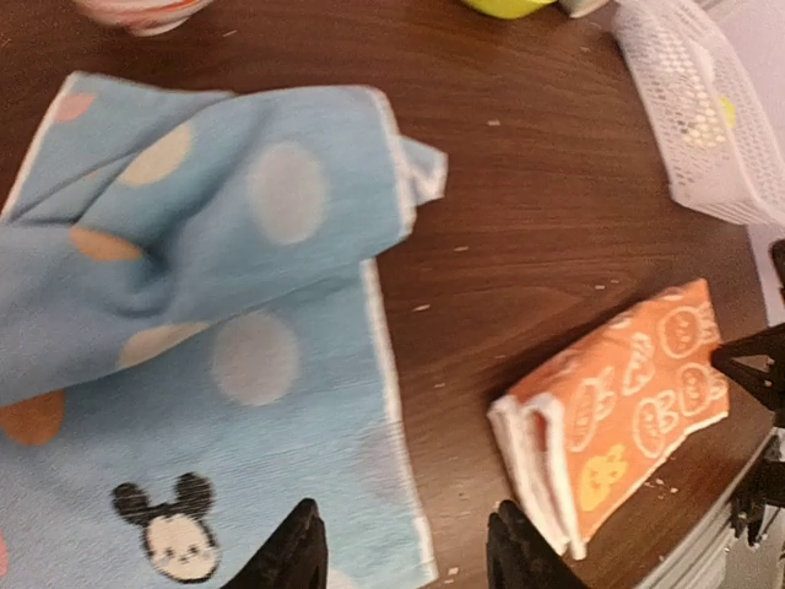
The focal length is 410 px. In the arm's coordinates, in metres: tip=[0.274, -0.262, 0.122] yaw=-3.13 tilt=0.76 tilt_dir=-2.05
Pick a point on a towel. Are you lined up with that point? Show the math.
Towel: pixel (590, 423)
Where the gripper would land if lowered straight down: (315, 460)
Gap right in the picture ~ 0.177 m
Gap up in the picture ~ 0.011 m
Picture right, in the arm's axes = (cos(yaw), sin(yaw)) = (cos(-3.13), sin(-3.13)) = (-1.000, -0.012)
Picture up, in the arm's axes = (-sin(yaw), cos(yaw)) = (0.012, -1.000)
Move = gap right * picture right + gap up * picture up = 0.177 * (-1.000, -0.012) + 0.011 * (0.012, -1.000) = (-0.177, -0.013) m
New position = tip + move = (0.274, -0.262) + (-0.177, -0.013) = (0.097, -0.275) m
Distance to move = sqrt((-0.177)**2 + (-0.013)**2) = 0.177 m
Lined up (within 0.02 m)? 0.177 >= 0.02, so no
